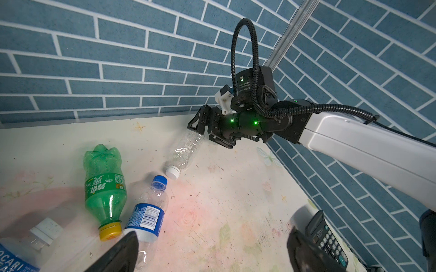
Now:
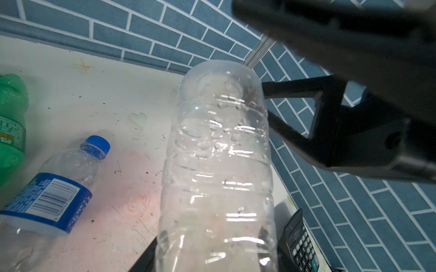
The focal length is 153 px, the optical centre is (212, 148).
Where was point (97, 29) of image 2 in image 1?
[144, 100]
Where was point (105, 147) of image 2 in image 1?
[164, 181]
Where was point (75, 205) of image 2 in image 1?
[159, 221]
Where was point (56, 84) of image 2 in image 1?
[128, 144]
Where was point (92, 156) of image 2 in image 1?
[159, 189]
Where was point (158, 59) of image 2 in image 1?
[183, 106]
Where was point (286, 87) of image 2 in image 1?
moved
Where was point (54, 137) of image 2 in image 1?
[134, 179]
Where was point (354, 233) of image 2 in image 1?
[380, 228]
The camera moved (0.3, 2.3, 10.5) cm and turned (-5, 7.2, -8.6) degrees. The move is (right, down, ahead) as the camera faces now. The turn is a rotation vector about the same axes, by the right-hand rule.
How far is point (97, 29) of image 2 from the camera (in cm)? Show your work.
In image 1: (144, 100)
Lens distortion: small, but non-square pixels can throw off triangulation
Depth ~ 31.6 cm
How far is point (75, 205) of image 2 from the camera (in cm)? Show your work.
In image 1: (159, 221)
Lens distortion: small, but non-square pixels can throw off triangulation
Depth ~ 16.3 cm
